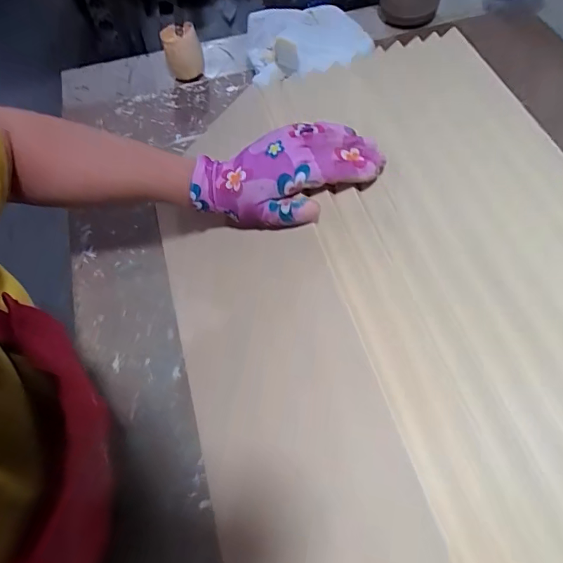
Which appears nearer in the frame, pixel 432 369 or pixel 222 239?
pixel 432 369

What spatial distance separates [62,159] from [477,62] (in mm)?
456

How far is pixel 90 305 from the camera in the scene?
52.4cm

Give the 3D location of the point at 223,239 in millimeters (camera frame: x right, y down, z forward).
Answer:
(-64, -47, 476)

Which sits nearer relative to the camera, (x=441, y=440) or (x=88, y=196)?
(x=441, y=440)

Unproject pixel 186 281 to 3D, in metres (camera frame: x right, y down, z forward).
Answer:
(-0.113, 0.000, 0.509)

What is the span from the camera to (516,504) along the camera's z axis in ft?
0.947

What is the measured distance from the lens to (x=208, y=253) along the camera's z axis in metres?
0.494

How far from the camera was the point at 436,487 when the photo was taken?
0.298m

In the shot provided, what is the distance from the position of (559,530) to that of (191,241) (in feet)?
1.396

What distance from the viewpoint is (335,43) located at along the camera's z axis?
79.0 centimetres

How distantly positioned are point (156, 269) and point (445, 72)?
414mm

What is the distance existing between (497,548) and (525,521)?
0.085 ft

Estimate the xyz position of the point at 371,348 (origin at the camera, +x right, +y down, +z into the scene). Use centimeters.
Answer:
(7.3, 5.4, 34.8)

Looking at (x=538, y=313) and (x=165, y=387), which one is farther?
(x=165, y=387)

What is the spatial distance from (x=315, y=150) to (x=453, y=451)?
11.15 inches

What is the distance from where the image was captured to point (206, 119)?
0.707m

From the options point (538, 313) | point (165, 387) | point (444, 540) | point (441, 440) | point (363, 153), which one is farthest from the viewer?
point (165, 387)

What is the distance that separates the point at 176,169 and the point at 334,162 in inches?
6.05

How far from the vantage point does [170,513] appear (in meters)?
0.405

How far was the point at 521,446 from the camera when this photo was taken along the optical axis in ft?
1.000

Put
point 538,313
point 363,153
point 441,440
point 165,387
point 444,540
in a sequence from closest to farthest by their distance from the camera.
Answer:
1. point 444,540
2. point 441,440
3. point 538,313
4. point 363,153
5. point 165,387

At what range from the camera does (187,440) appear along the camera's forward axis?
1.421 feet
